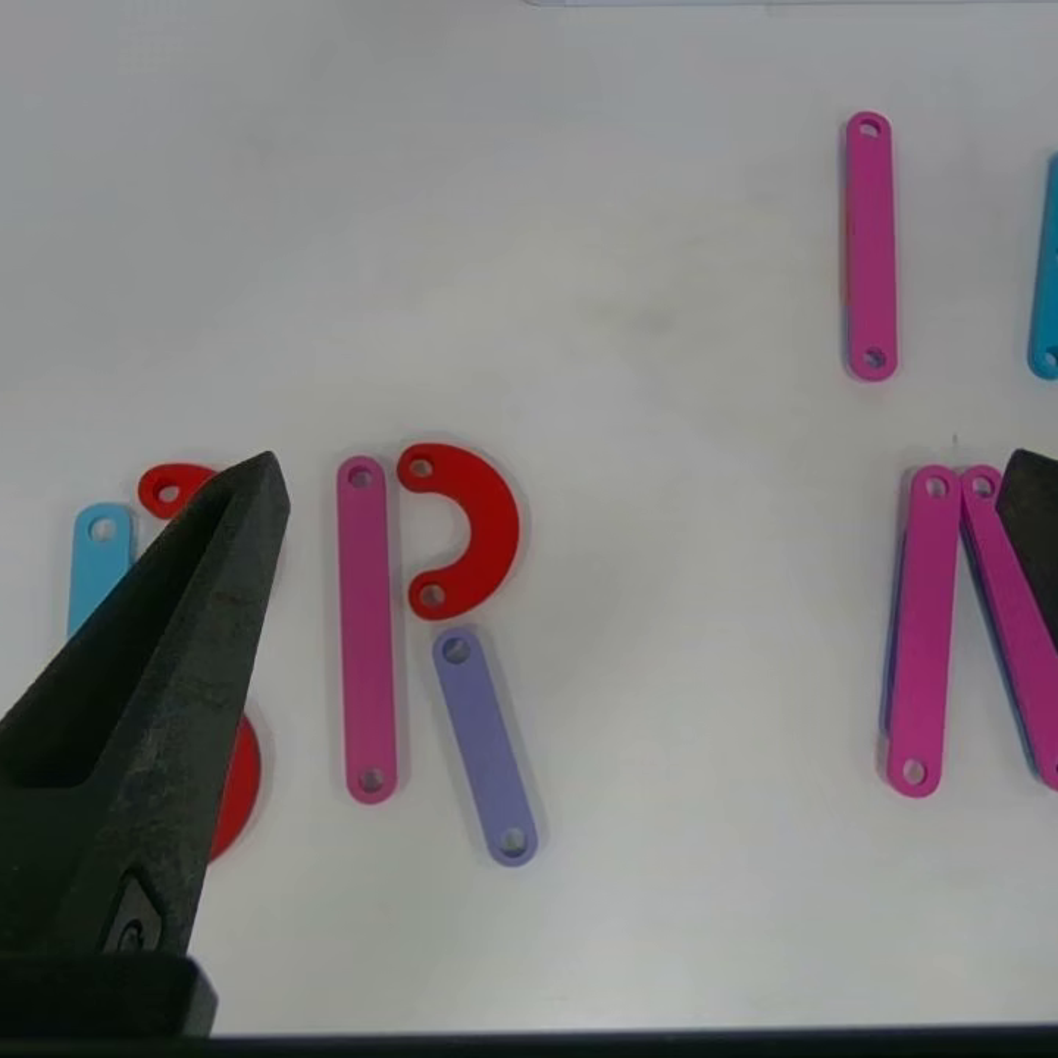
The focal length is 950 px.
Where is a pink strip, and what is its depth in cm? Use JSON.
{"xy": [366, 631], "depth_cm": 35.0}
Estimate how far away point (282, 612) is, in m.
0.354
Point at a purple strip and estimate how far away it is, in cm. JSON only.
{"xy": [482, 741], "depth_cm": 34.3}
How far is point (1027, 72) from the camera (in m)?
0.459
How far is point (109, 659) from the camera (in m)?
0.089
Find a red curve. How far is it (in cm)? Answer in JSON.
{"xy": [492, 526], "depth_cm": 36.7}
